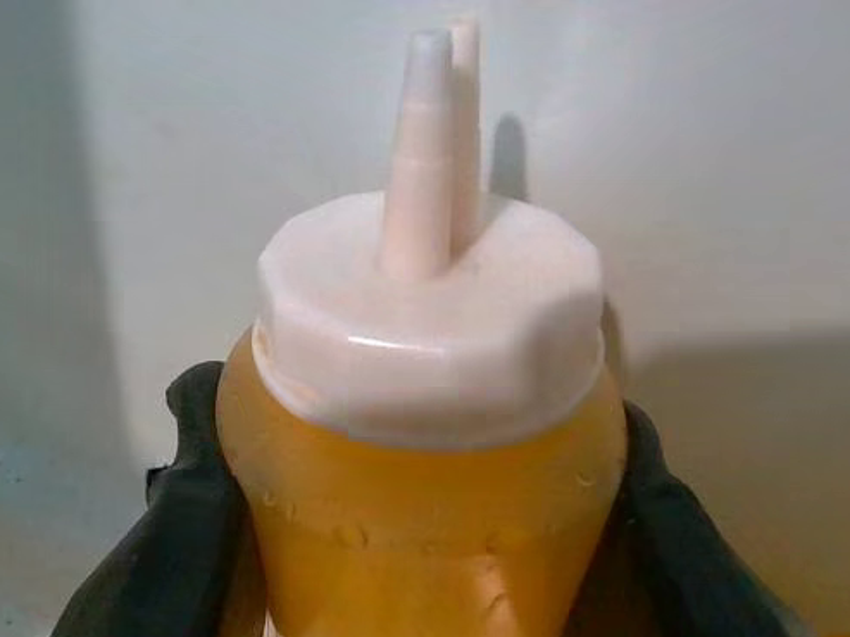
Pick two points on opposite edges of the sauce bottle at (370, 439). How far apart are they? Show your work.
Real size ≈ 4.3 cm
Opposite edges: (229, 461), (619, 402)
Apparent size = √((619 - 229)² + (461 - 402)²) = 394 px
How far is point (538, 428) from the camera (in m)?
0.07
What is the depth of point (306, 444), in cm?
6.5
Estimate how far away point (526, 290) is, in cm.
6.3
